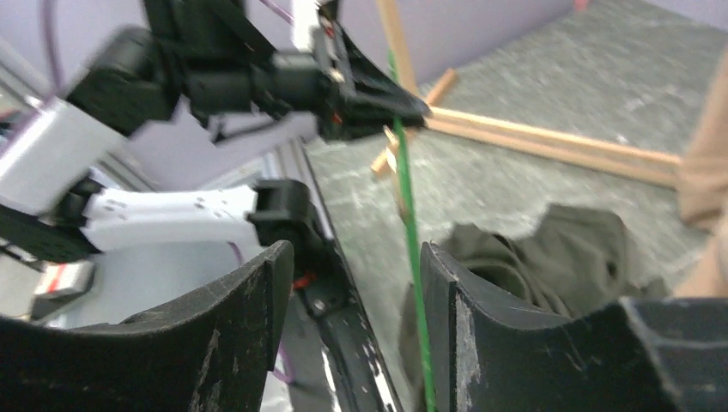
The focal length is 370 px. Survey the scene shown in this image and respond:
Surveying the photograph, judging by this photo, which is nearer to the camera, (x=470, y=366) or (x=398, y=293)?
(x=470, y=366)

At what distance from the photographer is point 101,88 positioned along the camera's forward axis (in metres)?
0.29

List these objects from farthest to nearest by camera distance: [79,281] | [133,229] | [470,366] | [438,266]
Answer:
1. [79,281]
2. [133,229]
3. [438,266]
4. [470,366]

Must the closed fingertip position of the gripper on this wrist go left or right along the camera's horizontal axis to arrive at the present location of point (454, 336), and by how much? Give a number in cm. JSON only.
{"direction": "right", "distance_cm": 2.5}

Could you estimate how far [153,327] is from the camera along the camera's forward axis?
0.202 feet

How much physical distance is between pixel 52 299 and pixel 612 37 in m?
1.12

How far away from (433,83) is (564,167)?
1.053 ft

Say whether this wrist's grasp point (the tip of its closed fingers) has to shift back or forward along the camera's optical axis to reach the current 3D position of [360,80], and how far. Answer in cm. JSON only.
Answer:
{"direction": "forward", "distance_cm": 17.9}

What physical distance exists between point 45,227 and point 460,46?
711mm

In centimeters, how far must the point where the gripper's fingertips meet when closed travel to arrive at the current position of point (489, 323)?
8.9

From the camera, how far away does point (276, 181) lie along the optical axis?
0.48 meters

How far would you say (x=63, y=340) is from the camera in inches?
1.65

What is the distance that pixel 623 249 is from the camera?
1.279ft

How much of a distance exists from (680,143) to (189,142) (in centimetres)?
78.2

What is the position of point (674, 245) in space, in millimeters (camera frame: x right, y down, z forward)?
(349, 48, 423)

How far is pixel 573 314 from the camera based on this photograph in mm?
383

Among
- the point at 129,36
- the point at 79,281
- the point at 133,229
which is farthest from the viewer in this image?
the point at 79,281

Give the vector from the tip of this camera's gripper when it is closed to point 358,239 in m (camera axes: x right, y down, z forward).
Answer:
(-0.013, 0.034, 0.419)

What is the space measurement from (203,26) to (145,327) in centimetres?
27.2

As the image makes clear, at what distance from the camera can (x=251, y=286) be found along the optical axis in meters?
0.10

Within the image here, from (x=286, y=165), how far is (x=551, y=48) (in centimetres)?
54.9

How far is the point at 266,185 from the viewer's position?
0.47m

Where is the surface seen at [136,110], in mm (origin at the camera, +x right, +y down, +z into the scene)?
(-195, -78, 306)

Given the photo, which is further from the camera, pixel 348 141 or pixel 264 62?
pixel 348 141

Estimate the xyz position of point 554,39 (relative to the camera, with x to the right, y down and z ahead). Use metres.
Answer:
(0.352, -0.315, 0.708)

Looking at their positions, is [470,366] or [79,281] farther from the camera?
[79,281]

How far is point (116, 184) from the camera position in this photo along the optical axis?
659 millimetres
